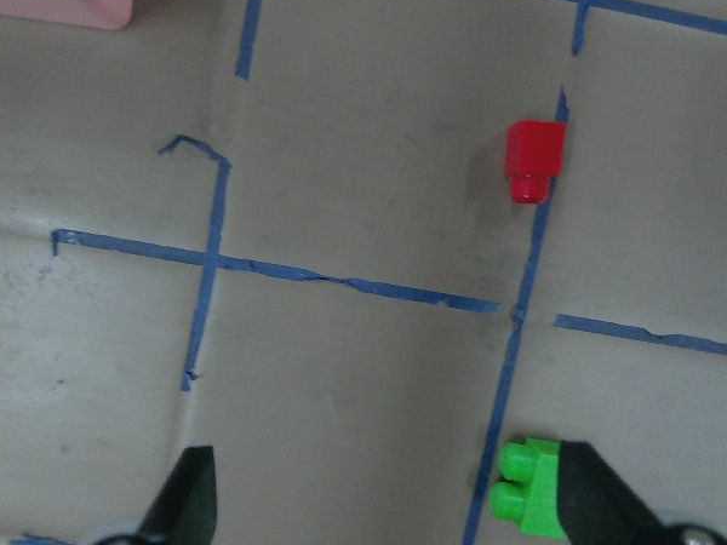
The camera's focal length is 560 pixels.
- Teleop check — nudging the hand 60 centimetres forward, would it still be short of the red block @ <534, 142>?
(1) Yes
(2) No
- (2) No
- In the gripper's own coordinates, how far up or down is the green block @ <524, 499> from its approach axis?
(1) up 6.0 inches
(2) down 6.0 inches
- (2) down 6.0 inches
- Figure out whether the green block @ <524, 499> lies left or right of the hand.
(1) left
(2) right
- (2) right
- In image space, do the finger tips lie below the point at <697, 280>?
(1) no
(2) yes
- (2) yes
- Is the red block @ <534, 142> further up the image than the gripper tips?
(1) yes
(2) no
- (1) yes
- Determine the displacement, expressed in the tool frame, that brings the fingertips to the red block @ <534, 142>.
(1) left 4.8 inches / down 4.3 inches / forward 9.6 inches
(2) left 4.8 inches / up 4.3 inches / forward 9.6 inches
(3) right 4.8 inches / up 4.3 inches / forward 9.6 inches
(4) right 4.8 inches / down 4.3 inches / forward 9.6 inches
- (3) right 4.8 inches / up 4.3 inches / forward 9.6 inches
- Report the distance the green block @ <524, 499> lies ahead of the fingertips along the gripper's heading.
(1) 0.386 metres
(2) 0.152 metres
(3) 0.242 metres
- (3) 0.242 metres
